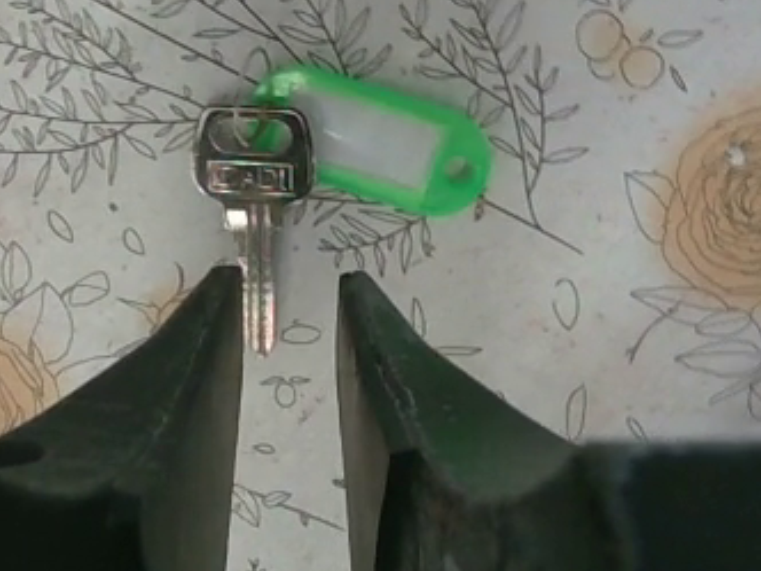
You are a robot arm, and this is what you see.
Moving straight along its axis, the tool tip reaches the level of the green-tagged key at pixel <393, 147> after 37 mm.
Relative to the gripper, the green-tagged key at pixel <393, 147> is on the right.
